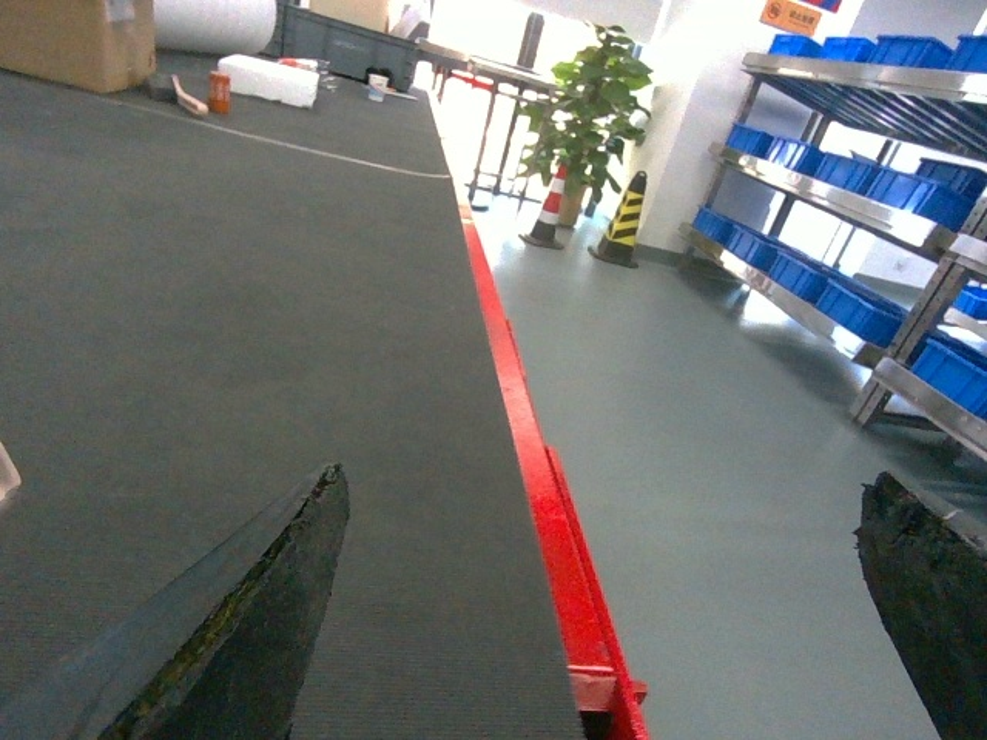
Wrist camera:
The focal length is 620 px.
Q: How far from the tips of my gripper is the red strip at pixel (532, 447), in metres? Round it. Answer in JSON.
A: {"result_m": 0.44}
